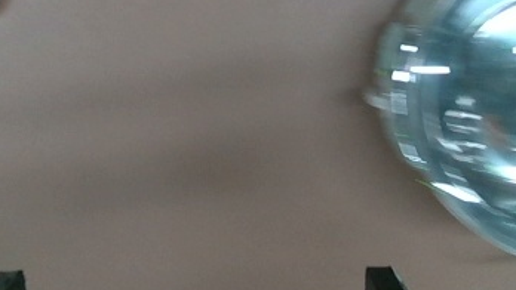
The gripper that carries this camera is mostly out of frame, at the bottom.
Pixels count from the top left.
In which direction and by how much should the end effector translate sideways to align with the pot at (503, 82) in centimetres? Reply in plain English. It's 24.1 cm right.
how far ahead along the gripper direction is the pot at (503, 82)
Give it in centimetres. Reply in plain English. Close to 32.2 cm.
In the wrist camera, up or down from the end effector centerline, how far is the pot at (503, 82) in centimetres? Reply in plain English. Move 1.2 cm up.
